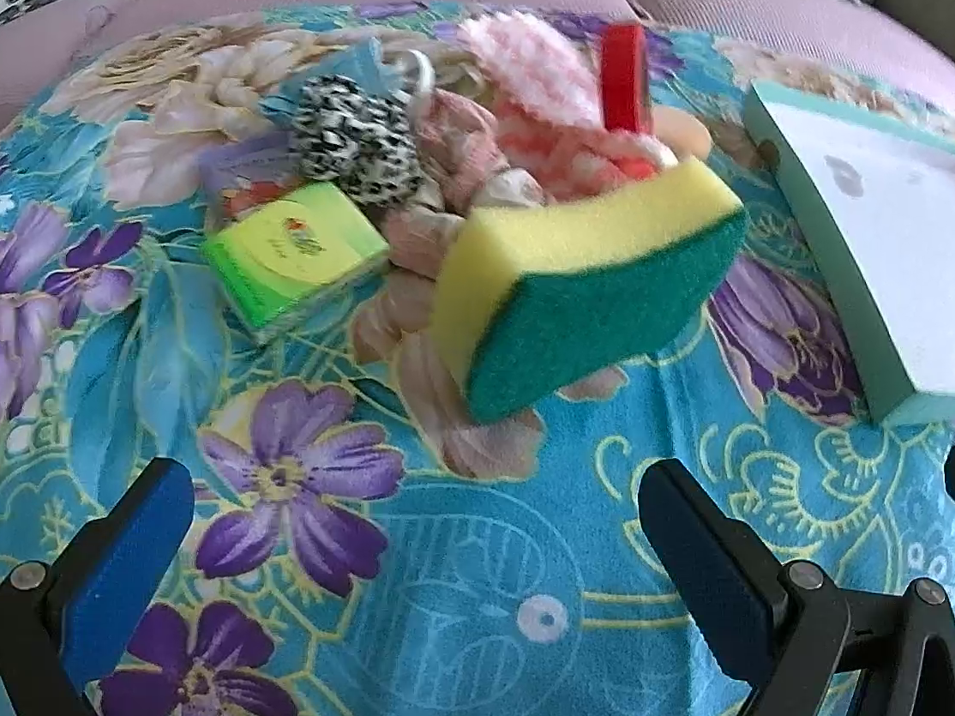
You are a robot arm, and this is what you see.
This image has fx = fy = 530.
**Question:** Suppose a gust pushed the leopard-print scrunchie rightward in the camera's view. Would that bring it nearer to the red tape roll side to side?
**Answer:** yes

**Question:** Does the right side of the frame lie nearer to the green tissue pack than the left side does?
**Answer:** no

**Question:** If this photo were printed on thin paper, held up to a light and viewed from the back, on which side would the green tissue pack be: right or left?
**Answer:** right

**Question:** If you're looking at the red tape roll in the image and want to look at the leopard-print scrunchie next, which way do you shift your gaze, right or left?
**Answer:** left

